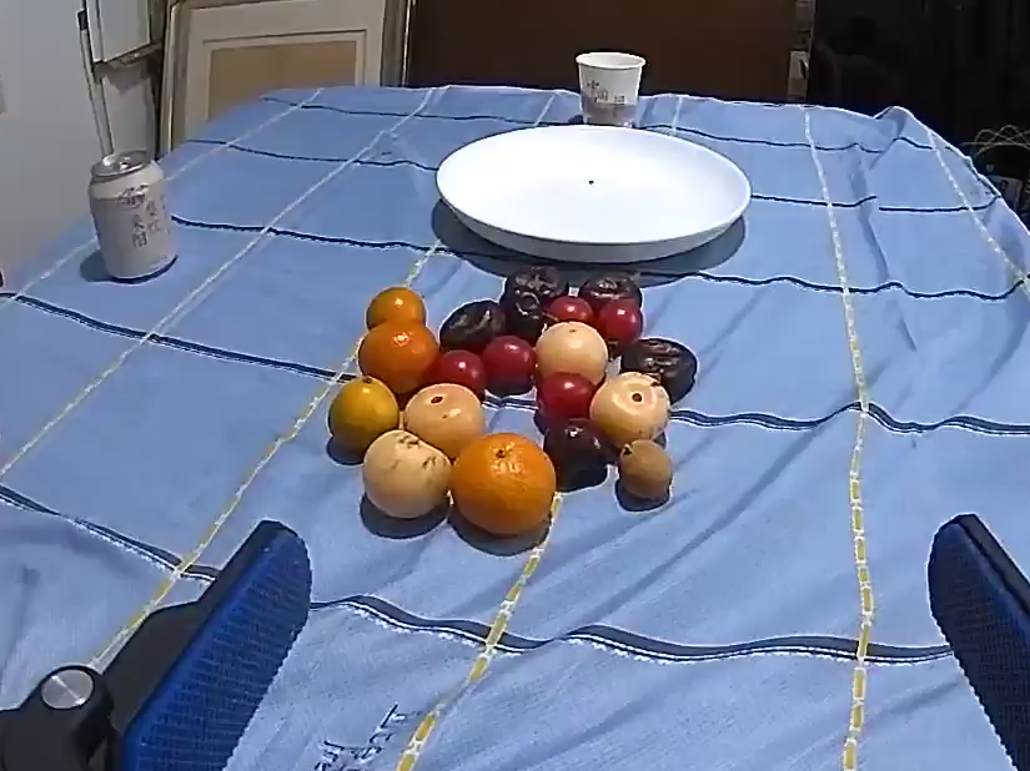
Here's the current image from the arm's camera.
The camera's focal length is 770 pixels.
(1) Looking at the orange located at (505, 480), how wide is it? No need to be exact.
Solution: 46 mm
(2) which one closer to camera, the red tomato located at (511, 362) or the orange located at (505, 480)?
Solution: The orange
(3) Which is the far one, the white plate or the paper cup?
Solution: The paper cup
